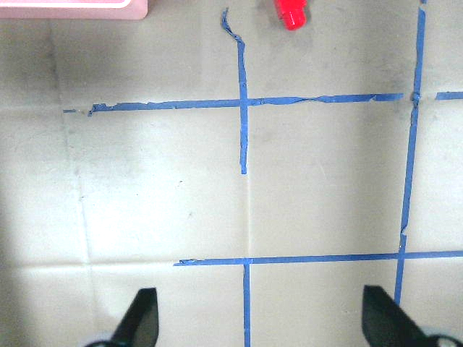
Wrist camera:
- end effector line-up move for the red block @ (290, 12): Right 57 millimeters, up 225 millimeters
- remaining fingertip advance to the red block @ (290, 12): 278 millimeters
